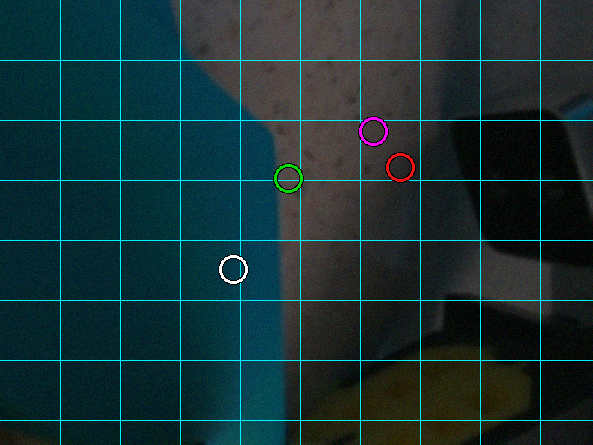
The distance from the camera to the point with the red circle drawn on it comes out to 16.2 cm.
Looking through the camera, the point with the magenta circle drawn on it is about 14.4 cm away.
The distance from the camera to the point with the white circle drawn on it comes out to 11.1 cm.
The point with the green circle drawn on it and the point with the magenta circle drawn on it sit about 3.4 cm from each other.
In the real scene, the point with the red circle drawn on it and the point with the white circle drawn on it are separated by 6.7 cm, point to point.
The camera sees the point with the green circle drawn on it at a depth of 11.9 cm.
